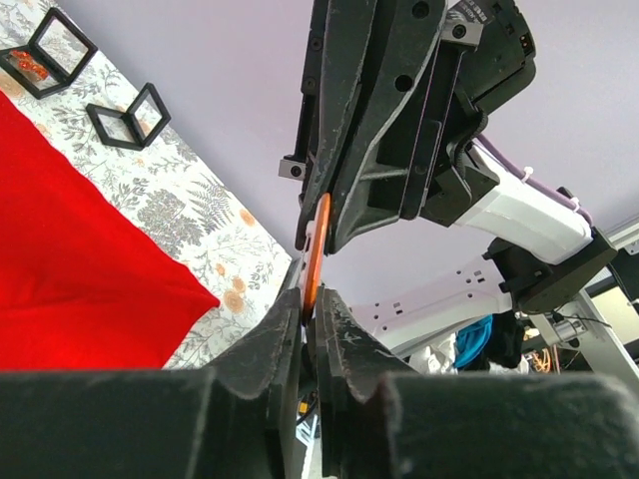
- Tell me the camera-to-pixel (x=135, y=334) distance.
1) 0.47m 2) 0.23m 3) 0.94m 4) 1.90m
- 1)
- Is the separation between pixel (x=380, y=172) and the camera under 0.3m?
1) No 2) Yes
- 2)
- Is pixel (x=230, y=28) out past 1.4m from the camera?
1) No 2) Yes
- 1)
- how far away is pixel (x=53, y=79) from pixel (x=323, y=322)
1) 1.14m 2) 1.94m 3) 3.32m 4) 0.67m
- 4)
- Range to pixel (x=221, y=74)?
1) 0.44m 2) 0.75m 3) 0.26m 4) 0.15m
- 2)
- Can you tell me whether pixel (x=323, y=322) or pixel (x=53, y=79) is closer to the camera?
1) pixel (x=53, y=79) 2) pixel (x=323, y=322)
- 2)
